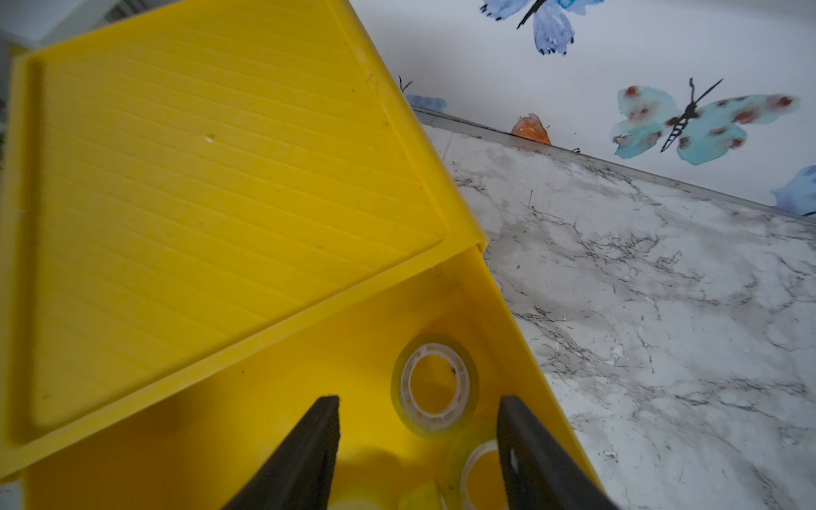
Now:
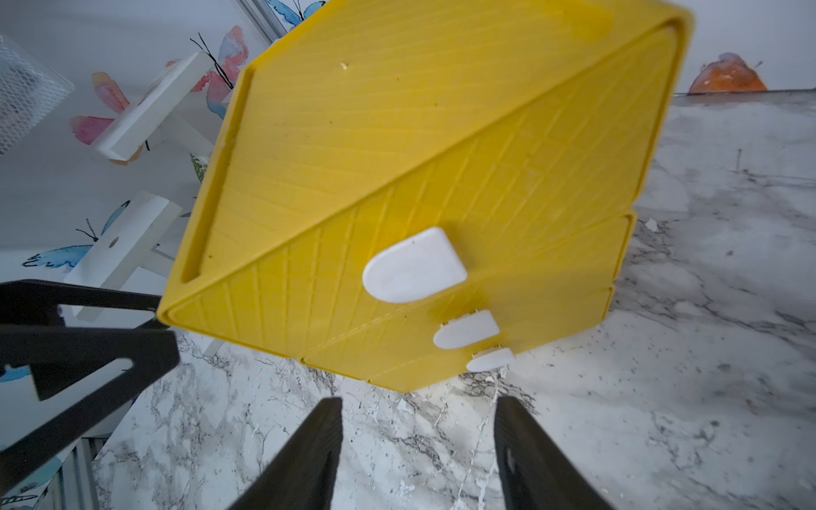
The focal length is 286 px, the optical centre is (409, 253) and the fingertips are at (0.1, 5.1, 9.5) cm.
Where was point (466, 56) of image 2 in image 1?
[343, 195]
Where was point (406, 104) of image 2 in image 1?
[290, 228]
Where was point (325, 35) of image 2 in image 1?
[174, 60]
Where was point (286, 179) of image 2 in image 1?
[149, 293]
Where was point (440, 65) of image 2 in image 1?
[321, 193]
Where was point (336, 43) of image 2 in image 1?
[192, 86]
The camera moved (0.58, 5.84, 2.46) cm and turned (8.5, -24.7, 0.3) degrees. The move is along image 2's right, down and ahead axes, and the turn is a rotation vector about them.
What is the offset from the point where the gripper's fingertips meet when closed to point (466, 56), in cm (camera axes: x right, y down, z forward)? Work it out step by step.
Same point in image 1: (343, 195)
Lens distortion: small
Without the rotation = (343, 195) rotated by (-8.5, 24.7, -0.3) degrees = (468, 239)
Shift in y = 239 - 56 = 183 px
Pixels from centre = 239 - 253 = -14 px
Depth = (focal length * move down - pixels from centre * move ahead) / shift = (286 * 5.84 - (-14) * 2.46) / 183 = (1670.24 - (-34.44)) / 183 = 1704.68 / 183 = 9.3 cm
Right of the camera ≈ 1.8 cm
Down from the camera ≈ -6.0 cm
Offset = (right, down, depth) - fingertips = (1.8, -6.0, 9.3) - (0.1, 5.1, 9.5) = (1.7, -11.1, -0.2) cm
Between the fingers? no
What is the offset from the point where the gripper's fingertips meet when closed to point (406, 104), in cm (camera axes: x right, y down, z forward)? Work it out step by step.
Same point in image 1: (290, 228)
Lens distortion: small
Without the rotation = (290, 228) rotated by (-8.5, 24.7, -0.3) degrees = (420, 272)
Shift in y = 272 - 104 = 168 px
Pixels from centre = 272 - 253 = 19 px
Depth = (focal length * move down - pixels from centre * move ahead) / shift = (286 * 5.84 - 19 * 2.46) / 168 = (1670.24 - 46.74) / 168 = 1623.5 / 168 = 9.7 cm
Right of the camera ≈ -0.1 cm
Down from the camera ≈ -4.7 cm
Offset = (right, down, depth) - fingertips = (-0.1, -4.7, 9.7) - (0.1, 5.1, 9.5) = (-0.2, -9.8, 0.2) cm
Between the fingers? no
